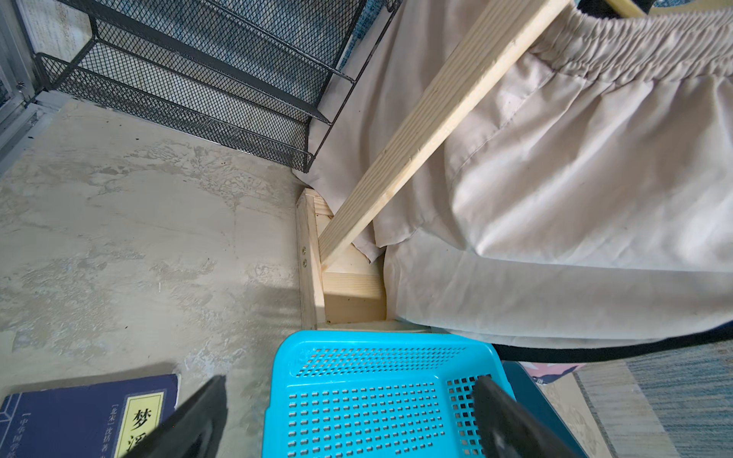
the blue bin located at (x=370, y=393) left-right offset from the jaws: Right by 2.3 cm
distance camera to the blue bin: 36.7 cm
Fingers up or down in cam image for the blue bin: Down
